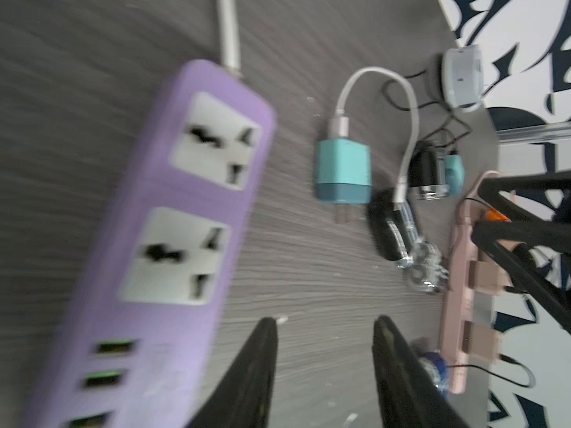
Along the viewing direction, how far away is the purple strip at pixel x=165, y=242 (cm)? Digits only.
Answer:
10.4
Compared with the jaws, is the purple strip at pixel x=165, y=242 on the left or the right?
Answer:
left
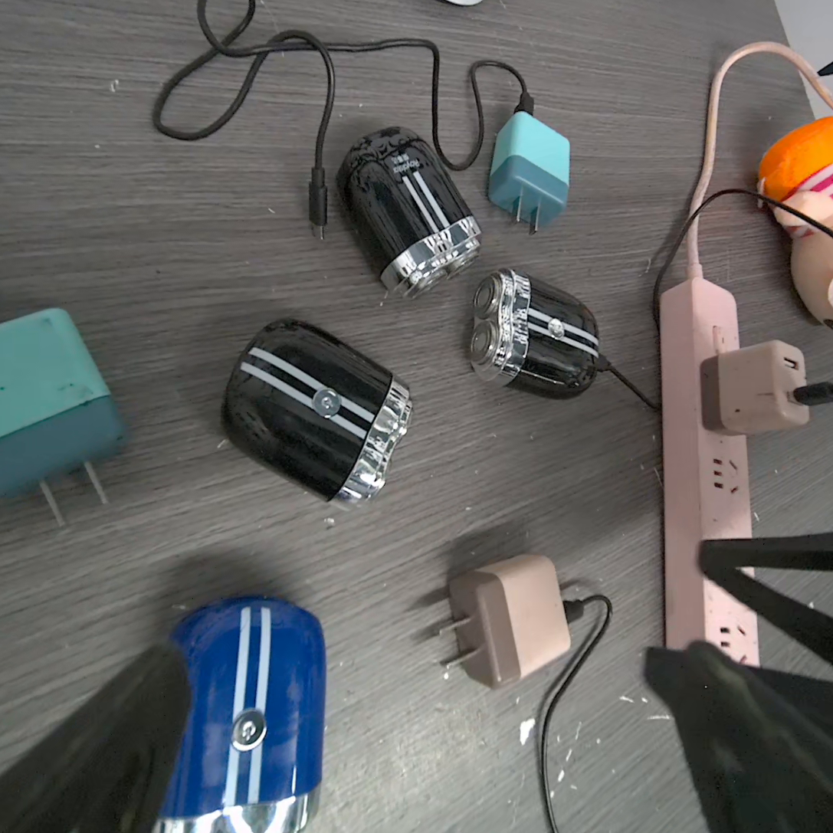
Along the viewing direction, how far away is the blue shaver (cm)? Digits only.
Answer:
15.8
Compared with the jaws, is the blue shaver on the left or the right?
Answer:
left
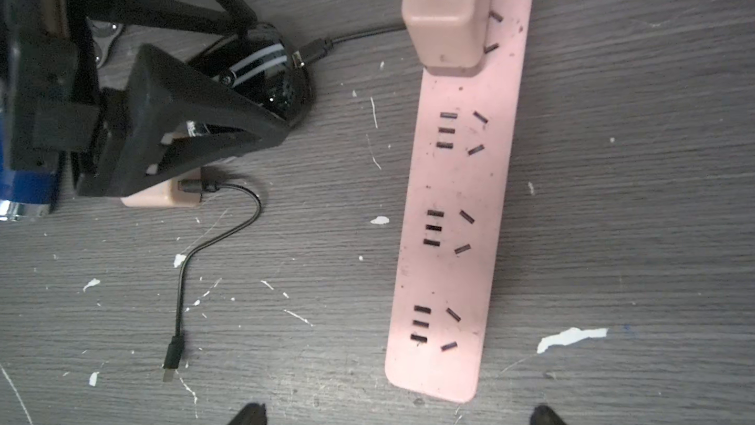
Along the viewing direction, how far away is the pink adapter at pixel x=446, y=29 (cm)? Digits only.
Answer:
12.3
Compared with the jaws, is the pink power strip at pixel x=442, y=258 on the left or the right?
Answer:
right
